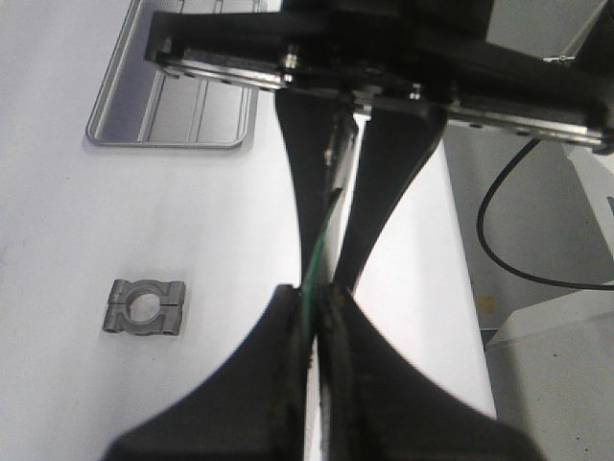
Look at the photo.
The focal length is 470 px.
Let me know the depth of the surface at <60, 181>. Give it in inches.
16.3 in, roughly.

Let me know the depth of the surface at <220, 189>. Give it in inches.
16.1 in, roughly.

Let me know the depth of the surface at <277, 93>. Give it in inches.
5.8 in, roughly.

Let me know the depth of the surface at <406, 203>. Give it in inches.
15.8 in, roughly.

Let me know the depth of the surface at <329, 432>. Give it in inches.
3.4 in, roughly.

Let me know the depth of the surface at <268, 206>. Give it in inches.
15.8 in, roughly.

